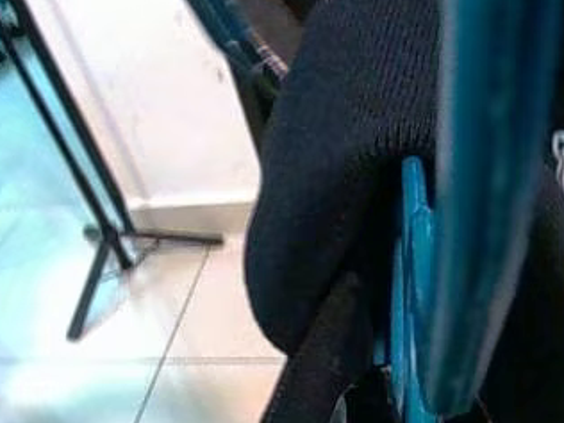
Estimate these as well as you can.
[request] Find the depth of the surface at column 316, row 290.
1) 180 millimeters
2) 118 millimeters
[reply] 2)
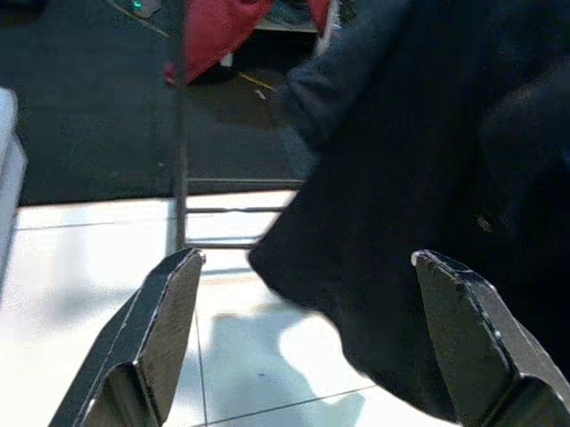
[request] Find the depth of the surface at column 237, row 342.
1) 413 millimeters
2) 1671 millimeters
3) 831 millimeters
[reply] 3)
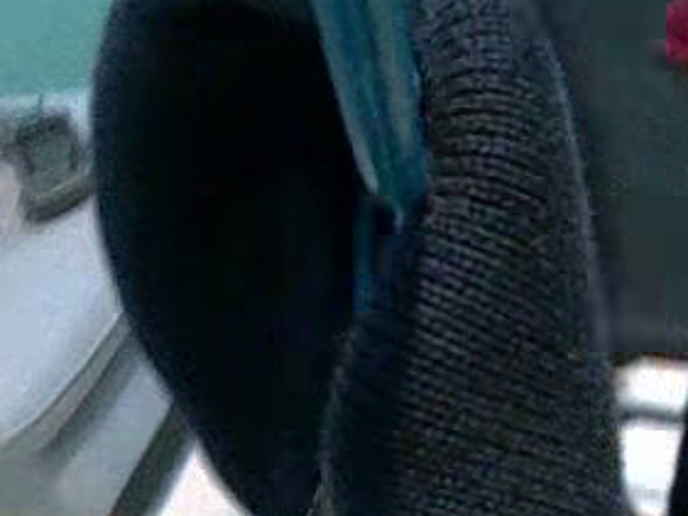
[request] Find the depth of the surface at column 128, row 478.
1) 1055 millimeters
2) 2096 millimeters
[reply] 1)
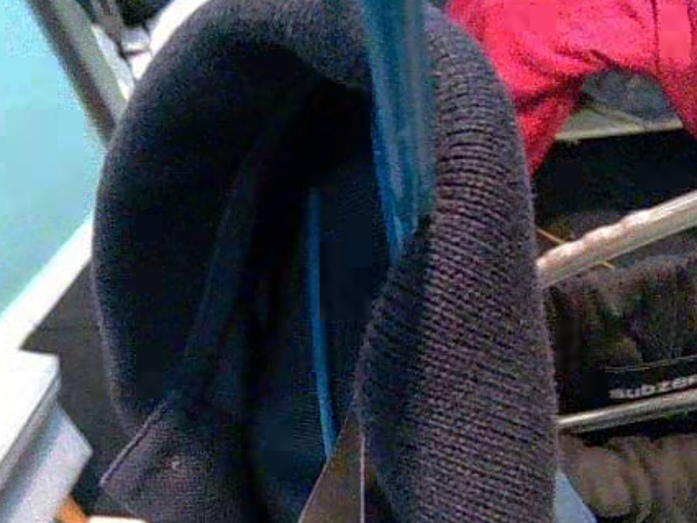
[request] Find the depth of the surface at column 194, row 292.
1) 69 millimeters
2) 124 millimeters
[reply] 2)
